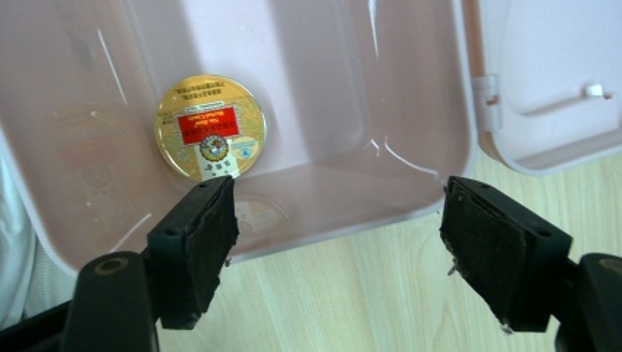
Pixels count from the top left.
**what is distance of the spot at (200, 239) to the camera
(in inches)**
2.9 inches

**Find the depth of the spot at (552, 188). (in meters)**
0.266 meters

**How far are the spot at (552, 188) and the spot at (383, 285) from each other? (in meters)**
0.164 meters

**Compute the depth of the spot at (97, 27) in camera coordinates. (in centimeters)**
20.1 centimeters

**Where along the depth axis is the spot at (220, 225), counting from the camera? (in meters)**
0.087 meters

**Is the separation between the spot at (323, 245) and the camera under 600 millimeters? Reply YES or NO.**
YES

